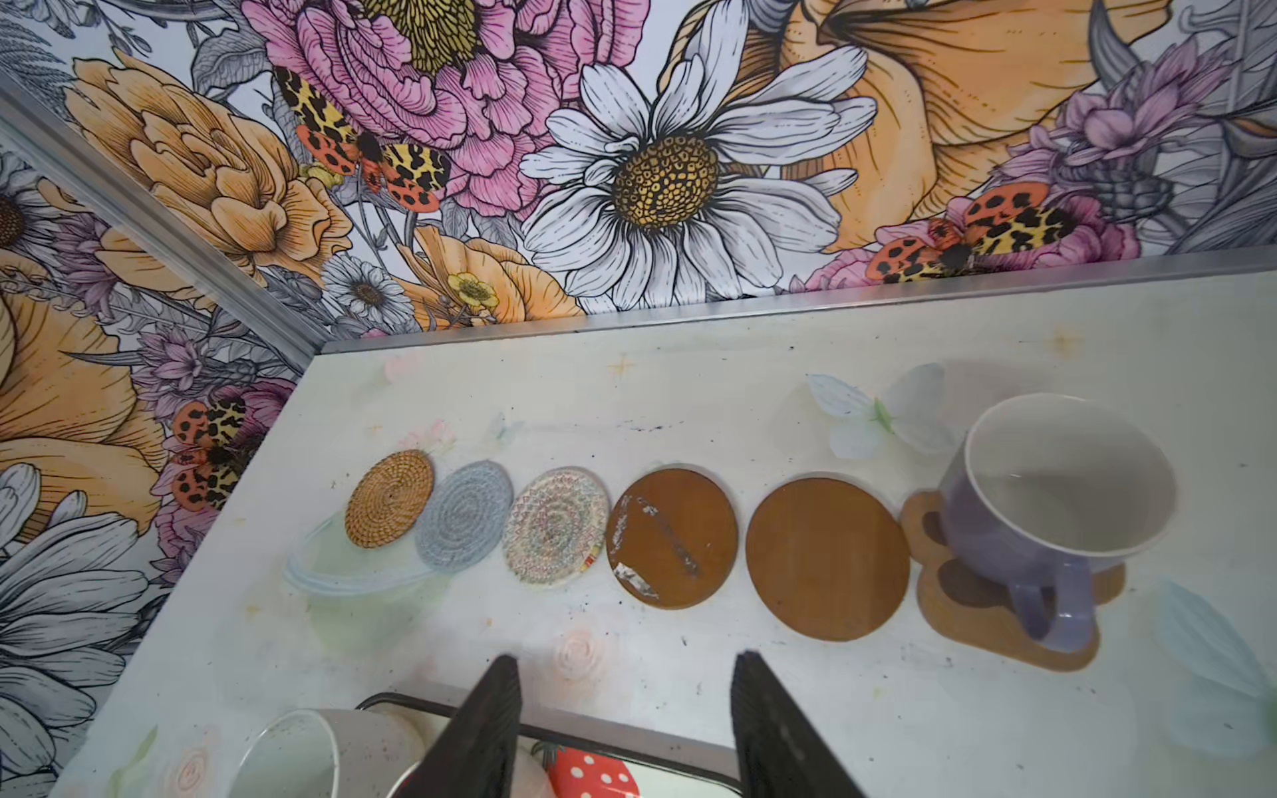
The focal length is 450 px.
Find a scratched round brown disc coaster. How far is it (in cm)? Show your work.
Position in the image: (671, 525)
Edge pixels: (610, 517), (734, 559)
Apparent size = √((734 - 610)² + (559 - 517)²) = 131 px
Actual size ≈ 10.8 cm
Distance = focal length × actual size / apparent size = 450 × 10.8 / 131 = 37.1 cm
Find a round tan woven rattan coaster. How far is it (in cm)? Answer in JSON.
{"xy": [392, 491], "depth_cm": 49.9}
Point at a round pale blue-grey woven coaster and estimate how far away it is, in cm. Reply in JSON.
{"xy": [459, 530], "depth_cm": 44.1}
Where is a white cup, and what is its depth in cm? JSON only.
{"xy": [356, 746], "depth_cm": 28.6}
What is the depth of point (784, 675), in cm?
30.6
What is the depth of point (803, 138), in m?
0.360
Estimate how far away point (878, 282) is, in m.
0.464
